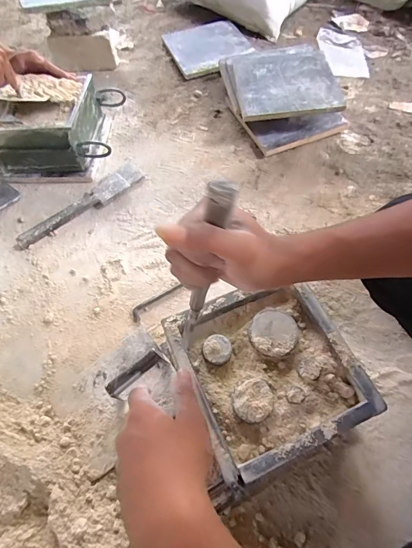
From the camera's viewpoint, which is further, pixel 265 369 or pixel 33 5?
pixel 33 5

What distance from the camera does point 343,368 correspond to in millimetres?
510

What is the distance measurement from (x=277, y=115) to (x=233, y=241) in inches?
27.61

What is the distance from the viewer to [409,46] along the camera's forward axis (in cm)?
110.1

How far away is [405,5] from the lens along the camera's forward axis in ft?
3.877

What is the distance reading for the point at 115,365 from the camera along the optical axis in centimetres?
62.2

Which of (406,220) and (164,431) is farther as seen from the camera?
(406,220)

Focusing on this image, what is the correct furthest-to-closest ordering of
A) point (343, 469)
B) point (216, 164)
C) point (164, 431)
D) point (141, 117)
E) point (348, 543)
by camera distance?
point (141, 117)
point (216, 164)
point (343, 469)
point (348, 543)
point (164, 431)

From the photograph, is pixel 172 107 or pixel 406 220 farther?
pixel 172 107

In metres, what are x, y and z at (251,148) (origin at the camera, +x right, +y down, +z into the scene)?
(0.115, -0.314, 0.869)

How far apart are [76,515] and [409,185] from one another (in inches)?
36.66

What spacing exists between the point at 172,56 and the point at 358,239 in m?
1.023

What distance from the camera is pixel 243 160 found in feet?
2.824

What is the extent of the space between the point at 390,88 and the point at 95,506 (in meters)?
1.235

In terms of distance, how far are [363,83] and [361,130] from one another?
22.0 centimetres

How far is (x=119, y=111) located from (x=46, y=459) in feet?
2.845

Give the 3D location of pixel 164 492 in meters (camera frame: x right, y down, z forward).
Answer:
(-0.025, 0.132, 0.210)

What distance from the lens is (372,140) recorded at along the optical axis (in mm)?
896

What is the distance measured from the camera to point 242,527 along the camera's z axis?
1.667ft

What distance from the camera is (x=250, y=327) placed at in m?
0.541

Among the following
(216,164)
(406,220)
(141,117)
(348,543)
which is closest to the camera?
(406,220)

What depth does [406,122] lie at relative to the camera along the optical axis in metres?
0.939

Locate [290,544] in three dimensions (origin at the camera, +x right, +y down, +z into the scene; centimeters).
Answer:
(12.1, 38.5, 49.5)
